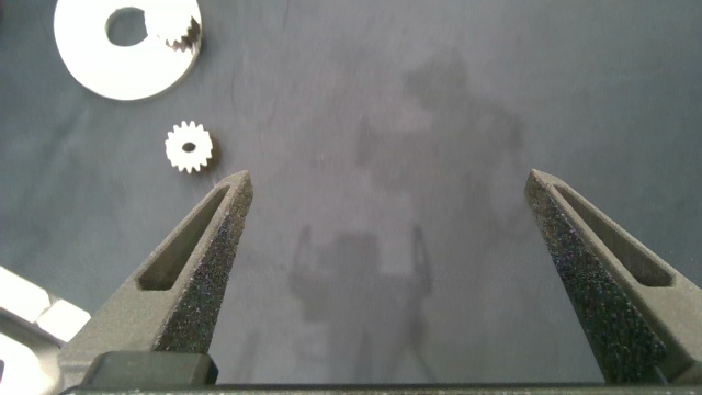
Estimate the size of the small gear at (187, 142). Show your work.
Actual size ≈ 4.5 cm
Edges: (181, 124), (196, 170)
Size in pixels = √((196 − 181)² + (170 − 124)²) = 48 px
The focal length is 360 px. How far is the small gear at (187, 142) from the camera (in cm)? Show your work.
Depth = focal length × actual size ÷ size in pixels = 360 × 4.5 ÷ 48 = 33.8 cm
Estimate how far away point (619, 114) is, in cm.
35.3
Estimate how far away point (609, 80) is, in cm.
35.5
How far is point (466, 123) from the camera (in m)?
0.351
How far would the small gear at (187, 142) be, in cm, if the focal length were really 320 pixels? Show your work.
Depth = focal length × actual size ÷ size in pixels = 320 × 4.5 ÷ 48 = 30.0 cm
